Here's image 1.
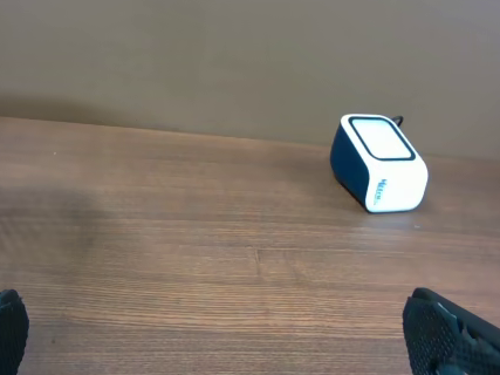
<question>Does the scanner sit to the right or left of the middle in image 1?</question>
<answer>right</answer>
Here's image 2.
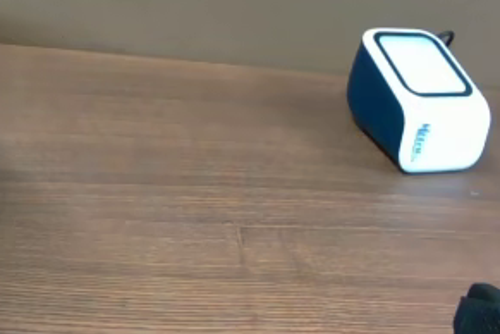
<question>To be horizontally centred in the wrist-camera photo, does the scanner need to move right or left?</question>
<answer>left</answer>
